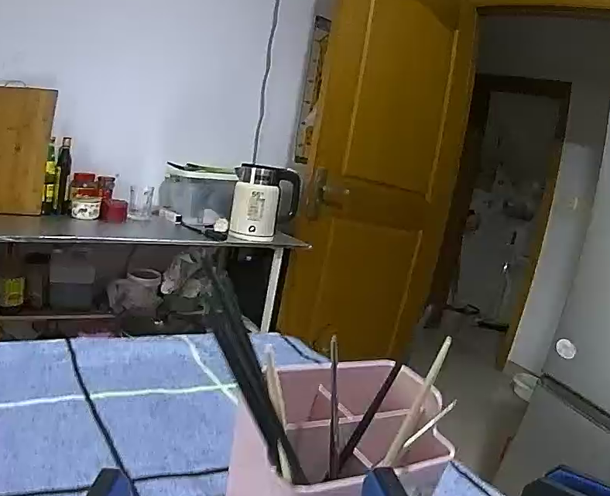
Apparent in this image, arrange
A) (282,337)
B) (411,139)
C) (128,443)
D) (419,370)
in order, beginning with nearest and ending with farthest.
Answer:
(128,443) < (282,337) < (411,139) < (419,370)

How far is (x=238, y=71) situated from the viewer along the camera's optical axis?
1803 mm

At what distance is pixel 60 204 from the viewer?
1471 mm

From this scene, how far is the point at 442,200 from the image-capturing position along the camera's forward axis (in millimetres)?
2116

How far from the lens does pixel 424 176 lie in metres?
2.005

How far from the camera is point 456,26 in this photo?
1.914 meters

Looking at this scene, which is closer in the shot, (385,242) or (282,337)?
(282,337)

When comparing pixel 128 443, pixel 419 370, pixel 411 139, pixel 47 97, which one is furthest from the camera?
pixel 419 370

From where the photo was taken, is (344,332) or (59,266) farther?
(344,332)

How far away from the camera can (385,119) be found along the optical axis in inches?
70.90

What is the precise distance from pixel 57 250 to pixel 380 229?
1221 millimetres

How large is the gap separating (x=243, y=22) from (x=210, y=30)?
147 millimetres

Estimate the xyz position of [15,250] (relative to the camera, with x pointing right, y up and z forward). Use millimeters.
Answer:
(-923, 31, 1344)

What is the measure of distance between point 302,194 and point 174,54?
2.345 ft

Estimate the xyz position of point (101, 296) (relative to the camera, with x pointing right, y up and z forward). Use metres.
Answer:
(-0.710, -0.152, 1.564)

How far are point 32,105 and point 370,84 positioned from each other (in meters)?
1.181

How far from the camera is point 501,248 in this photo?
3972 mm

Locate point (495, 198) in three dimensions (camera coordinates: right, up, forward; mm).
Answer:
(1611, 480, 3822)

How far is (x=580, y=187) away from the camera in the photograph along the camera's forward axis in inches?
104.74

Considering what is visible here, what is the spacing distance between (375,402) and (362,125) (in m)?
1.543

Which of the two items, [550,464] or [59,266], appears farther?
[59,266]

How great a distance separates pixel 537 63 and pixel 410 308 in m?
2.073

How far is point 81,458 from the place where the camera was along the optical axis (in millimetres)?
360
